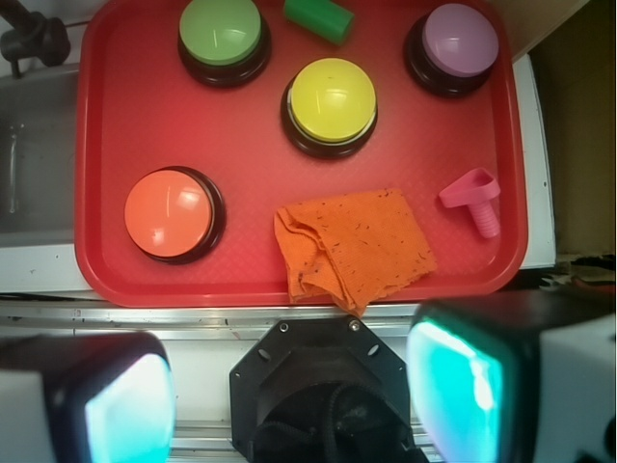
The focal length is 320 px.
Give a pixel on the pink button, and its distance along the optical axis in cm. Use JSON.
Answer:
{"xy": [456, 40], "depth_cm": 26.9}

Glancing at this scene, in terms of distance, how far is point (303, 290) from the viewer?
251 mm

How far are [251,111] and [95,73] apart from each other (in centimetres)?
15.4

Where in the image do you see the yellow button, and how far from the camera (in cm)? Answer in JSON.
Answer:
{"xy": [333, 95], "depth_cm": 25.7}

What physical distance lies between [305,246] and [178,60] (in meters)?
0.216

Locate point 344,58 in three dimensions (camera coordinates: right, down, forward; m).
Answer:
(0.050, -0.171, 0.299)

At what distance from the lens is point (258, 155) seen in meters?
0.293

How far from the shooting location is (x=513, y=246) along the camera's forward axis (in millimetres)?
285

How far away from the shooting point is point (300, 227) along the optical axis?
0.270 m

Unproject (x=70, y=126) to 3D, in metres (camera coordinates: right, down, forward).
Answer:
(-0.215, -0.106, 0.292)

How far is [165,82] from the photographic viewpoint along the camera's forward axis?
29.4 cm

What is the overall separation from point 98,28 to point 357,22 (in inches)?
9.92

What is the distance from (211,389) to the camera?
283mm

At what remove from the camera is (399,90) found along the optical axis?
299 millimetres

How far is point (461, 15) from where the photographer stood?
0.884 feet

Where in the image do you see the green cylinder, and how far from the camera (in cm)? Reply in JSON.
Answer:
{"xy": [318, 16], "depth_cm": 27.6}

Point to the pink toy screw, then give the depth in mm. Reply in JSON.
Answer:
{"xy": [474, 199], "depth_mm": 268}

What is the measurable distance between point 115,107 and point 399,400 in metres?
0.370
